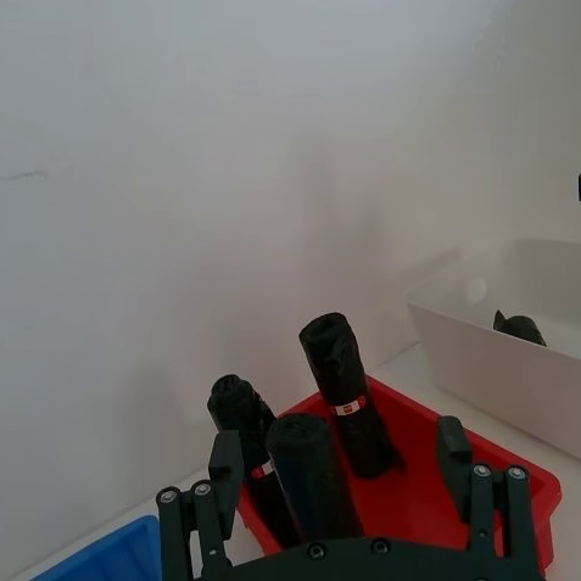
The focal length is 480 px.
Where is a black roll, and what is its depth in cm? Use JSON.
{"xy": [329, 342], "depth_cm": 39.1}
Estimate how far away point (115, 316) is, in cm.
47.0
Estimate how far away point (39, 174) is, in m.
0.420
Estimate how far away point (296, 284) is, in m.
0.560
